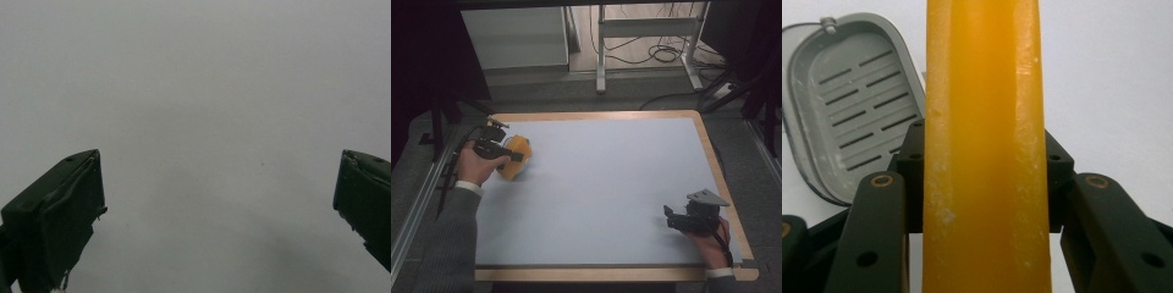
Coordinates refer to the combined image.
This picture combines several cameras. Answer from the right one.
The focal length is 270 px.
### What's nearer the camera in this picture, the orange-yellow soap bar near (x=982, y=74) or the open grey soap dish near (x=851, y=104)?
the orange-yellow soap bar

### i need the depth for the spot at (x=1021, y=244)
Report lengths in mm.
~72 mm

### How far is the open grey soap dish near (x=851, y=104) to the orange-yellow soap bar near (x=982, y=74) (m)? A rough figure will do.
~0.13 m

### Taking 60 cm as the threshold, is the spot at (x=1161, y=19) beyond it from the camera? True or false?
false

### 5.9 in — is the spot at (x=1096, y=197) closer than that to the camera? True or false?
true

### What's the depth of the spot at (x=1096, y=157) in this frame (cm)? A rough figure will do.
~24 cm

